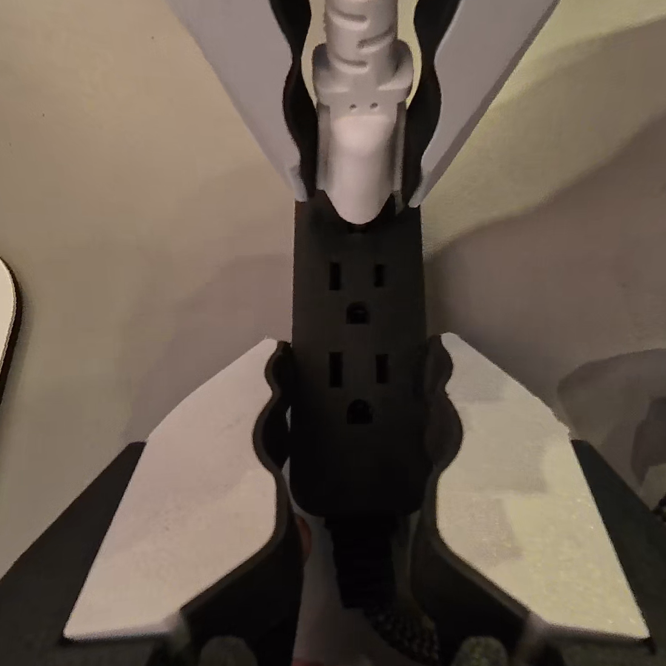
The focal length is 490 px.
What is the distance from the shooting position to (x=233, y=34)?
100 millimetres

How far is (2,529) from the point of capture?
0.15 m

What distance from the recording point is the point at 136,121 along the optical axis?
20.1 centimetres

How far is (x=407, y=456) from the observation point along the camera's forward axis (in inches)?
4.89

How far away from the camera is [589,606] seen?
58 millimetres

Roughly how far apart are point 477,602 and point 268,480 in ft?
0.12

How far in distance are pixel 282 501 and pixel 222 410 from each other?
28mm

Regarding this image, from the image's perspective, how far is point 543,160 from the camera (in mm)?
182

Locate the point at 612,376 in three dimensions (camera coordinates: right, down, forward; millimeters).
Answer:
(91, 15, 152)

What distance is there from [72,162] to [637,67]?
21.6 centimetres

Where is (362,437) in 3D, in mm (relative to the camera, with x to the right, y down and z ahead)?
(8, 28, 127)

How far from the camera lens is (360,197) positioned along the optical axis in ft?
0.44

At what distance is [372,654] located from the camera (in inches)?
5.08

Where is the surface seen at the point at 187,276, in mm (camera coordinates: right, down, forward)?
(-49, -18, 176)

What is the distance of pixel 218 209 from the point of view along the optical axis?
0.18 meters
